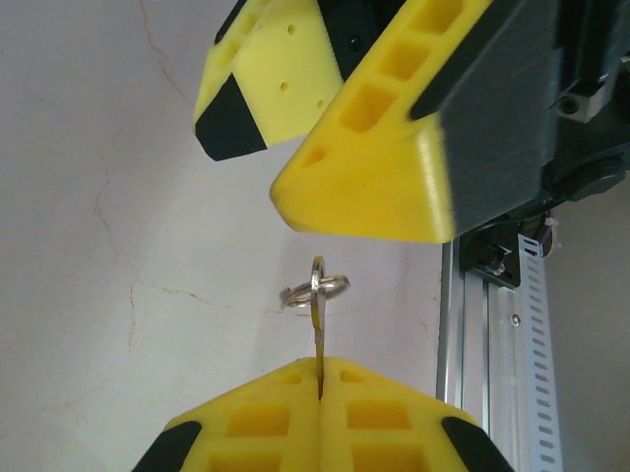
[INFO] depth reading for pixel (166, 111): 275 mm
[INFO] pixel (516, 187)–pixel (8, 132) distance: 266 mm
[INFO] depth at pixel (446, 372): 301 mm
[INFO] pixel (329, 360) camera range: 89 mm
